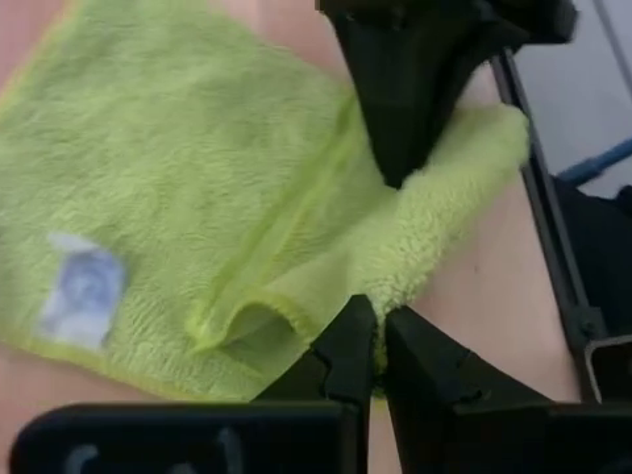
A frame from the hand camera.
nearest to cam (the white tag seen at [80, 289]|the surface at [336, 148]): the white tag seen at [80, 289]
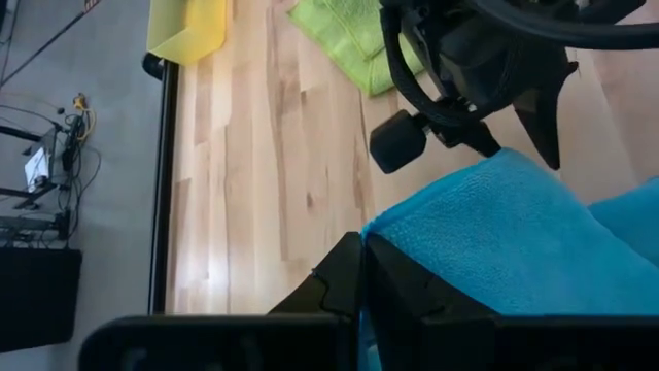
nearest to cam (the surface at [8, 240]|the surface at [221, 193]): the surface at [221, 193]
